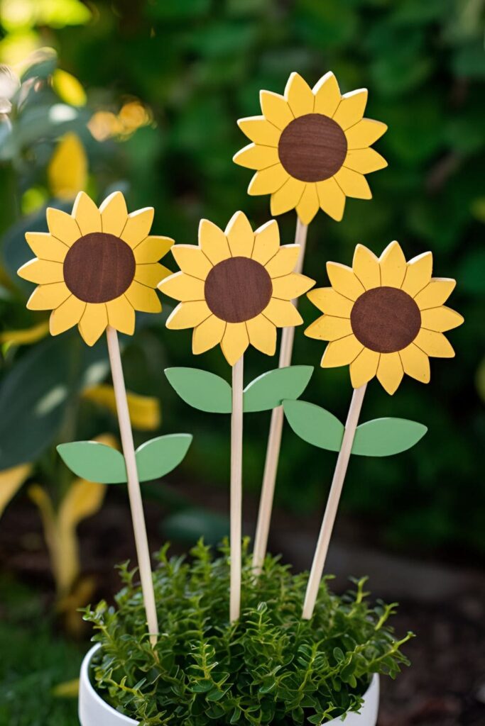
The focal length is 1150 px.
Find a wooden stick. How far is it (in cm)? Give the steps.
Position in the image: (275, 432)
Edge pixels: (258, 574), (299, 220)
Apparent size = √((299 − 258)² + (574 − 220)²) = 356 px
Real size ≈ 20.0 cm
Depth = focal length × real size / apparent size = 1150 × 20.0 / 356 = 64.6 cm
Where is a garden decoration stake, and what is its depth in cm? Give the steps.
Position in the image: (306, 181)
Edge pixels: (255, 569), (324, 76)
Apparent size = √((324 − 255)² + (569 − 76)²) = 498 px
Real size ≈ 26.1 cm
Depth = focal length × real size / apparent size = 1150 × 26.1 / 498 = 60.3 cm
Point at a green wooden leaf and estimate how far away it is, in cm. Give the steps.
Position in the image: (387, 436)
Edge pixels: (353, 443), (427, 429)
Apparent size = √((427 − 353)² + (443 − 429)²) = 75 px
Real size ≈ 3.9 cm
Depth = focal length × real size / apparent size = 1150 × 3.9 / 75 = 59.8 cm
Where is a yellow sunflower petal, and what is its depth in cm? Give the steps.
Position in the image: (213, 242)
Edge pixels: (202, 219), (221, 260)
Apparent size = √((221 − 202)² + (260 − 219)²) = 45 px
Real size ≈ 2.2 cm
Depth = focal length × real size / apparent size = 1150 × 2.2 / 45 = 56.2 cm
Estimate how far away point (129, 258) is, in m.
0.573
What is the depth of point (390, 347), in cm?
57.5
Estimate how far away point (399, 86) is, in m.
0.926
